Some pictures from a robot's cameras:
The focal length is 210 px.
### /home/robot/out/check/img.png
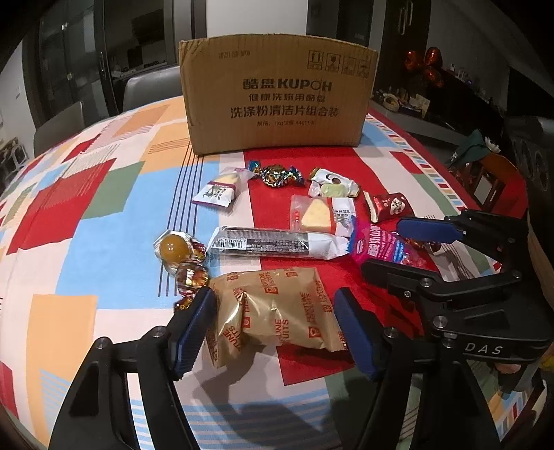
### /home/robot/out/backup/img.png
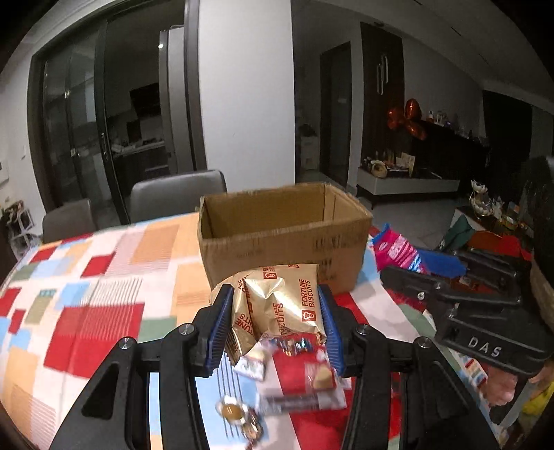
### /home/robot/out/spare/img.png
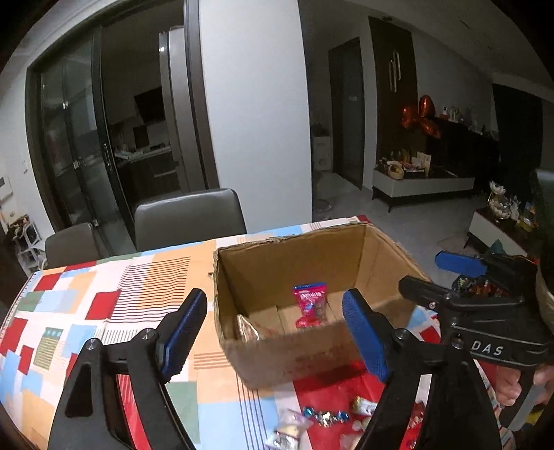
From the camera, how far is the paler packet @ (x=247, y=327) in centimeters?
From where the picture was taken, the paler packet @ (x=247, y=327) is about 26.0 cm away.

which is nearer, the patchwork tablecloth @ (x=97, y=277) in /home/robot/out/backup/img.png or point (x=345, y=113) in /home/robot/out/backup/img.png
Between the patchwork tablecloth @ (x=97, y=277) in /home/robot/out/backup/img.png and point (x=345, y=113) in /home/robot/out/backup/img.png, the one more in the foreground is the patchwork tablecloth @ (x=97, y=277) in /home/robot/out/backup/img.png.

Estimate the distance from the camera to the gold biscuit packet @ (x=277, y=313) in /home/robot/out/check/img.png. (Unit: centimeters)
The camera is separated from the gold biscuit packet @ (x=277, y=313) in /home/robot/out/check/img.png by 10.5 cm.

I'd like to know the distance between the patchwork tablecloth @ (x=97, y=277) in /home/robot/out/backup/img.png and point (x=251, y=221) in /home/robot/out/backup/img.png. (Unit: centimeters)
The actual distance between the patchwork tablecloth @ (x=97, y=277) in /home/robot/out/backup/img.png and point (x=251, y=221) in /home/robot/out/backup/img.png is close to 41.9 cm.

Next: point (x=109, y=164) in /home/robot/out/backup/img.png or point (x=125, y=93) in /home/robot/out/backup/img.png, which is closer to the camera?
Of point (x=109, y=164) in /home/robot/out/backup/img.png and point (x=125, y=93) in /home/robot/out/backup/img.png, the camera is closer to point (x=109, y=164) in /home/robot/out/backup/img.png.

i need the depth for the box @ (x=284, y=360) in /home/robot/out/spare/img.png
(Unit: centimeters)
The box @ (x=284, y=360) in /home/robot/out/spare/img.png lies at roughly 19.4 cm from the camera.

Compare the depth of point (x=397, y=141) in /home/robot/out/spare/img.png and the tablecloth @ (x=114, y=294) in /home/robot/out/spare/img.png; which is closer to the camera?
Looking at point (x=397, y=141) in /home/robot/out/spare/img.png and the tablecloth @ (x=114, y=294) in /home/robot/out/spare/img.png, the camera sits closer to the tablecloth @ (x=114, y=294) in /home/robot/out/spare/img.png.

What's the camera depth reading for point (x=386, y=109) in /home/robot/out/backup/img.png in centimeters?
Point (x=386, y=109) in /home/robot/out/backup/img.png has a depth from the camera of 197.7 cm.

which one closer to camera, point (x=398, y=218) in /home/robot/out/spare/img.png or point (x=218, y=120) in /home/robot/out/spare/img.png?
Measured from the camera, the closer of point (x=398, y=218) in /home/robot/out/spare/img.png and point (x=218, y=120) in /home/robot/out/spare/img.png is point (x=218, y=120) in /home/robot/out/spare/img.png.

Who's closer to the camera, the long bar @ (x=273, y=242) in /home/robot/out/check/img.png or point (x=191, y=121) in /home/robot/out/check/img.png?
Checking the long bar @ (x=273, y=242) in /home/robot/out/check/img.png against point (x=191, y=121) in /home/robot/out/check/img.png, the one with less depth is the long bar @ (x=273, y=242) in /home/robot/out/check/img.png.

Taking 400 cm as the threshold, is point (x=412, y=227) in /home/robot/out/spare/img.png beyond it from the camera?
no

